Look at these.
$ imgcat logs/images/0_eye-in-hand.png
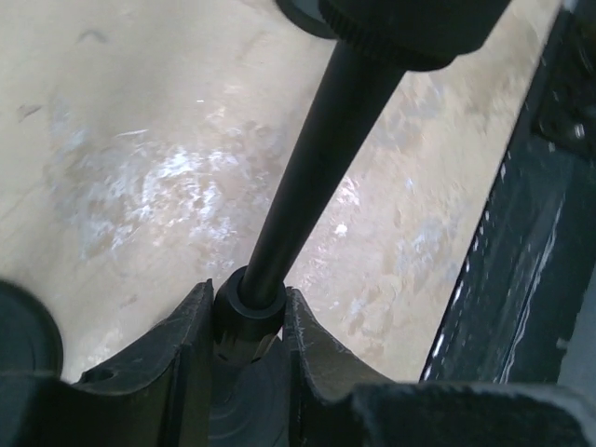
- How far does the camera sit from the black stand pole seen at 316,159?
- The camera is 7.9 cm from the black stand pole seen at 316,159.
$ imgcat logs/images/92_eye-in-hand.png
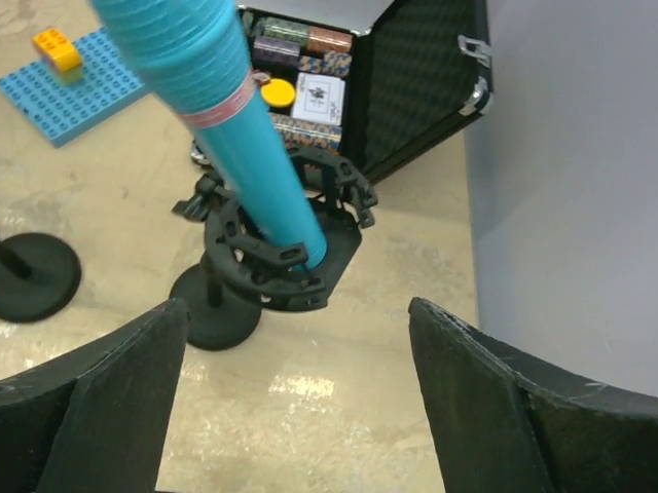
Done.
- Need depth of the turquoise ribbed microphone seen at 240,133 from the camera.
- I'd estimate 18.4 cm.
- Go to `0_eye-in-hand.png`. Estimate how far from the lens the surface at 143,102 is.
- The surface at 143,102 sits about 28.2 cm away.
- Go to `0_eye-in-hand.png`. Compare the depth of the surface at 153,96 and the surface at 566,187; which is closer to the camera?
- The closer one is the surface at 153,96.
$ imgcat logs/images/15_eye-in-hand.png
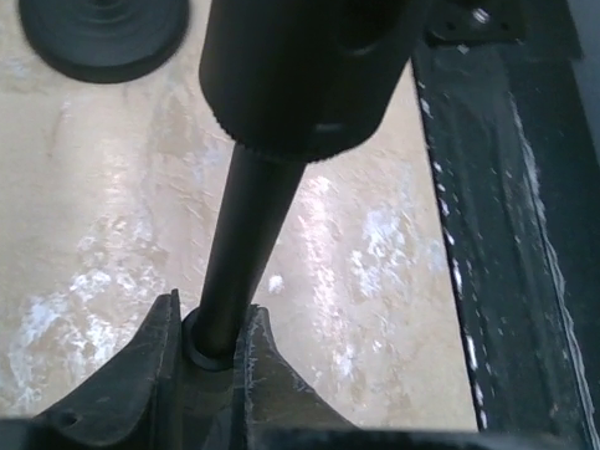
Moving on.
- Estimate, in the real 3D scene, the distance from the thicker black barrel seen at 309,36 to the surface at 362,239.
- 27.0 cm
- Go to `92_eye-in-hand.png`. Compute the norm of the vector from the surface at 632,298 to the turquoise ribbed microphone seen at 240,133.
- It comes to 38.2 cm.
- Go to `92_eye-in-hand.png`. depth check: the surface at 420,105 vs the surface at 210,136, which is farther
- The surface at 420,105 is further away.
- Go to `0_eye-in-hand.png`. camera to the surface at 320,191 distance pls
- Close to 8.6 cm.
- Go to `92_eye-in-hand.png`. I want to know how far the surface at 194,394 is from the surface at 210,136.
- They're about 38.0 cm apart.
